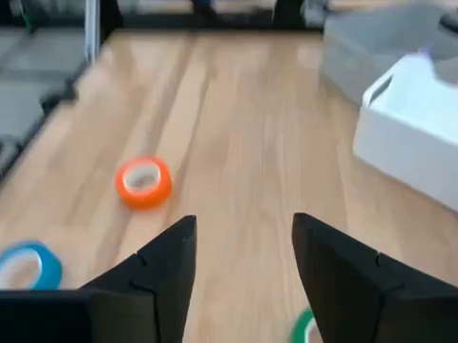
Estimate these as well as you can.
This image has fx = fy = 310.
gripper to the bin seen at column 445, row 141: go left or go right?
Right.
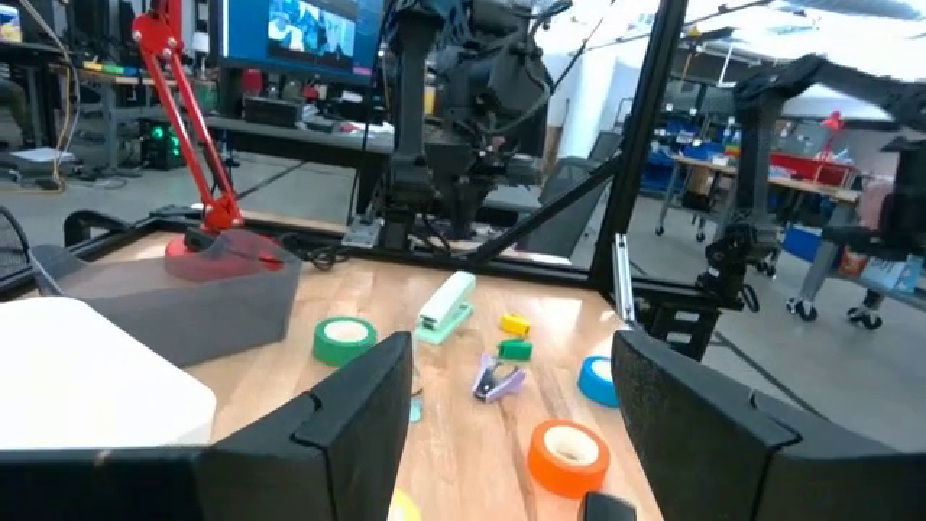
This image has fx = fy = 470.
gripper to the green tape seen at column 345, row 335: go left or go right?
Left.
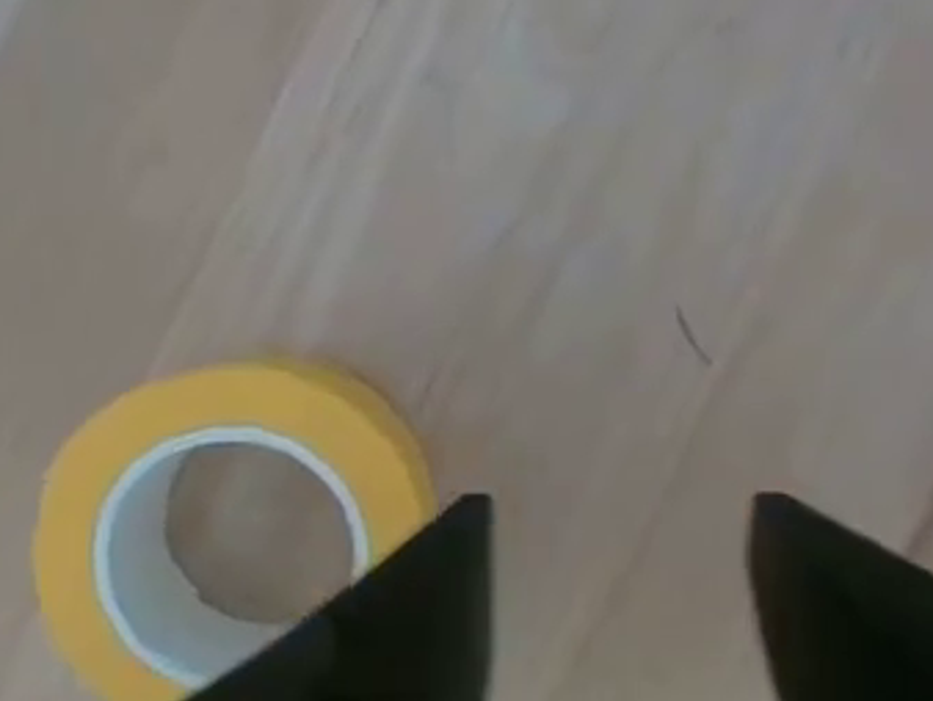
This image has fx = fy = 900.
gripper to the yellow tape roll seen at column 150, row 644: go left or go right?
Left.
